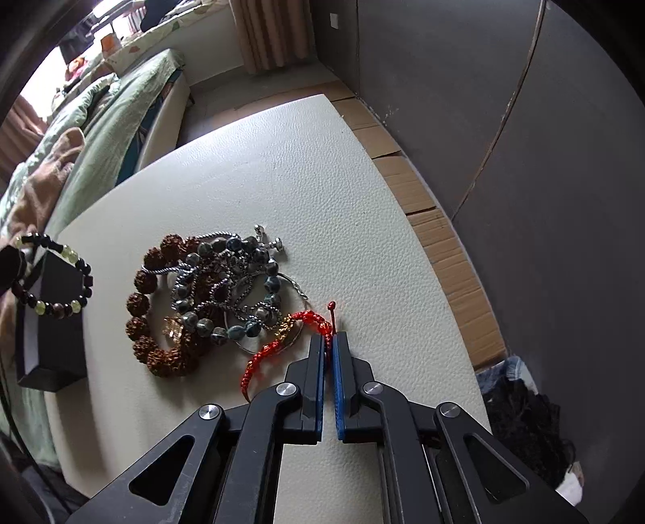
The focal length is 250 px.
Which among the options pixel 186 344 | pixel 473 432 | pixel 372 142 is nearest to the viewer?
pixel 473 432

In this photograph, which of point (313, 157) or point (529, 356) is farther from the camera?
point (529, 356)

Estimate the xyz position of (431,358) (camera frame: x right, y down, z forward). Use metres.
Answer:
(0.056, 0.043, 0.118)

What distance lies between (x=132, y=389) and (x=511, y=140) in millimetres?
624

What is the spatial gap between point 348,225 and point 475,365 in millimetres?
555

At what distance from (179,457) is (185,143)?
1.30 metres

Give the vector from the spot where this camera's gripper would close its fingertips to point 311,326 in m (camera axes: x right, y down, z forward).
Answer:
(-0.009, -0.010, 0.005)

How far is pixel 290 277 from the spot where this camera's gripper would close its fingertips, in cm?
4.6

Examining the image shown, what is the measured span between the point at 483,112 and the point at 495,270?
1.204 ft

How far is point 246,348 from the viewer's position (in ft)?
0.44

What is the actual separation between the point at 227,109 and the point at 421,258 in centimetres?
135.3

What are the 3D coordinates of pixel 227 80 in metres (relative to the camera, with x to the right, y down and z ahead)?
(-0.640, -1.277, 1.130)

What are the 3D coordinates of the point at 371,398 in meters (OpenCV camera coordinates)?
(0.015, 0.040, 0.075)

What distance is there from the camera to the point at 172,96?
2.462 ft

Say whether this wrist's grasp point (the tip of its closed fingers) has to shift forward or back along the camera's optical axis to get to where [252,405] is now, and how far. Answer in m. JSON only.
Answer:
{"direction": "back", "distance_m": 0.058}

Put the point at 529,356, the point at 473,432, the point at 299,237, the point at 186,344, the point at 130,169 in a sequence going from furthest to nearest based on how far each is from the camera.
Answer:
1. the point at 130,169
2. the point at 529,356
3. the point at 299,237
4. the point at 186,344
5. the point at 473,432

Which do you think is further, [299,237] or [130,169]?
[130,169]

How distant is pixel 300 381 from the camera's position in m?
0.09

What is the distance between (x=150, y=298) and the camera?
0.15 m

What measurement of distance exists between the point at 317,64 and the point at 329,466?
5.757 ft

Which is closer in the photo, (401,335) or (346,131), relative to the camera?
(401,335)

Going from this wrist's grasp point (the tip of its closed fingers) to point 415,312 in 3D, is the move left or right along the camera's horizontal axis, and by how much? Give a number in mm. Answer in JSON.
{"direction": "right", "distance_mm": 48}

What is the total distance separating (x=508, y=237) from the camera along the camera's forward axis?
427mm

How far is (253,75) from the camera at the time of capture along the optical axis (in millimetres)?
1141

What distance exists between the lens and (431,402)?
11.0cm

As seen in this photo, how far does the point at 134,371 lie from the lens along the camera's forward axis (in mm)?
133

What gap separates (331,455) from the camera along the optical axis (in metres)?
0.11
